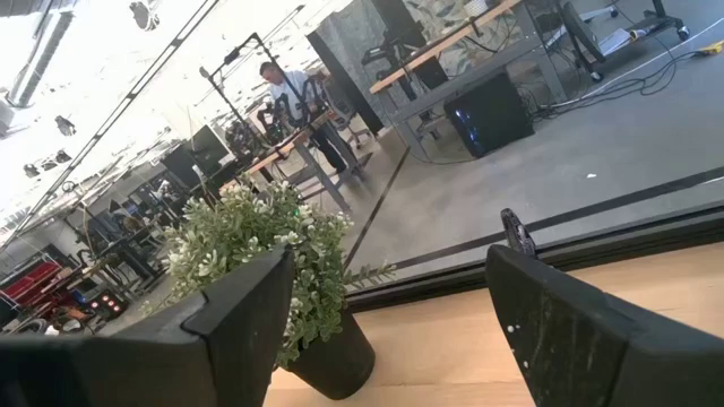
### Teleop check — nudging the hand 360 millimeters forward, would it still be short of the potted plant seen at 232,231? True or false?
false

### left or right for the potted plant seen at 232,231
The answer is left.

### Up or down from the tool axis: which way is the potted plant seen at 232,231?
Go down.

